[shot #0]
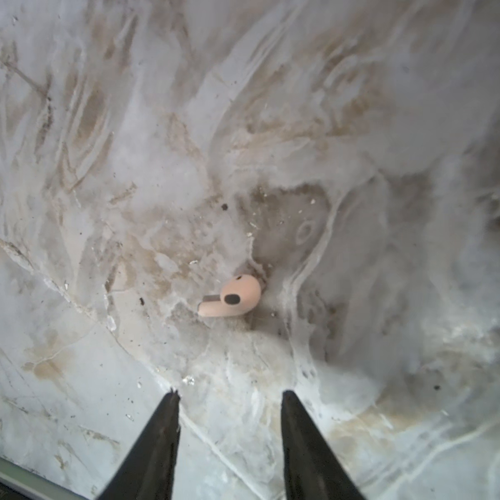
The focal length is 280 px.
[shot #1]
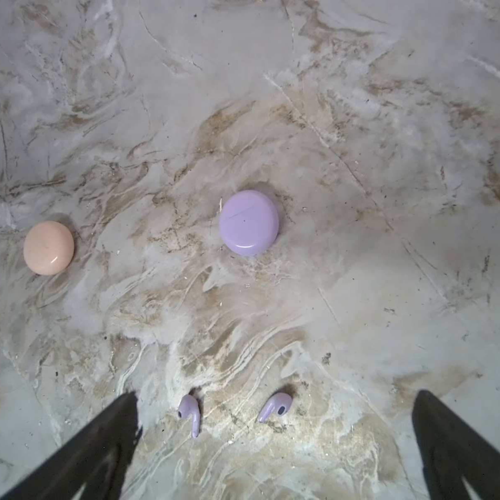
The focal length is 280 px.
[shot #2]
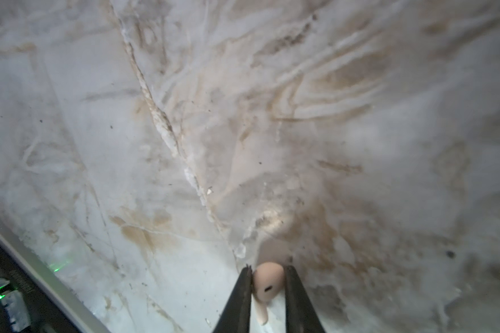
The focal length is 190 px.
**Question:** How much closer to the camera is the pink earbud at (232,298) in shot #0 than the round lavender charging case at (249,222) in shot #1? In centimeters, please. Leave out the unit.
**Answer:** 10.3

